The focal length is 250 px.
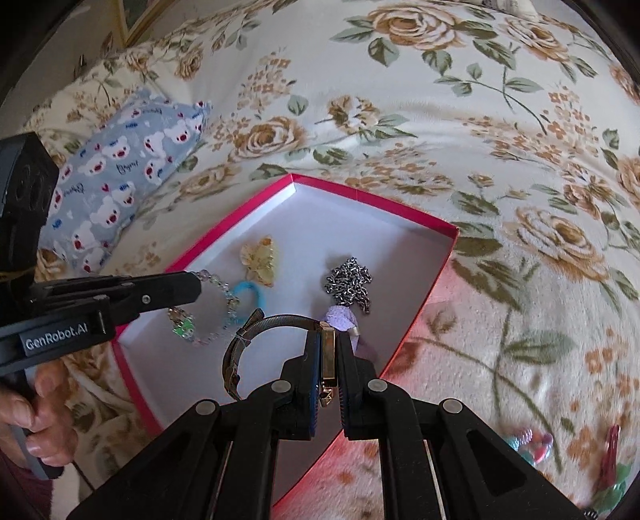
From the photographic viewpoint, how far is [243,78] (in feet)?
1.362

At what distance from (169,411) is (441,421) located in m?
0.198

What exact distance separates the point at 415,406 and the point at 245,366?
0.455 ft

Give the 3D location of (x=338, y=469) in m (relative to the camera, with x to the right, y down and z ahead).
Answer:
(0.008, 0.119, 0.116)

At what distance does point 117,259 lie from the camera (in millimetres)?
355

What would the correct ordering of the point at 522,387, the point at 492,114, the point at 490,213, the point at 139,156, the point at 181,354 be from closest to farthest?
the point at 522,387, the point at 181,354, the point at 490,213, the point at 492,114, the point at 139,156

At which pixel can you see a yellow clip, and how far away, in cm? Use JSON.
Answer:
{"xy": [260, 260], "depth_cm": 21.1}

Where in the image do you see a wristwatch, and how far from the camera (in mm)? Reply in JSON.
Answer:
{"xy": [329, 355], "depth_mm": 106}

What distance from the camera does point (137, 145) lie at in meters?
0.395

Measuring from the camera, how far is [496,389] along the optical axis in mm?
127

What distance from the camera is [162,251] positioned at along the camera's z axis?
317 mm

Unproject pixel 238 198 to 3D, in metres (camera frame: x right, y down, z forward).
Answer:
(-0.135, -0.119, 0.357)

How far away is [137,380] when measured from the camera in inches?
6.20

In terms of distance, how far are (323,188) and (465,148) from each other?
0.268 m

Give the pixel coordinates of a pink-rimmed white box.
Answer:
(436, 264)

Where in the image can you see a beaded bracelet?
(208,316)

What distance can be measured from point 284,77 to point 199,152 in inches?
11.46

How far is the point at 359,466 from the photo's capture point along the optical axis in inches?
4.53

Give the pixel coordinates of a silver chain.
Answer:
(350,282)

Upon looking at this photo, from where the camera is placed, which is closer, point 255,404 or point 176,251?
point 255,404

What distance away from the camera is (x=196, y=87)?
0.488 metres

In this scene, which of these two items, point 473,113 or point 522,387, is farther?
point 473,113

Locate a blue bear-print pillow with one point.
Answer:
(120, 176)
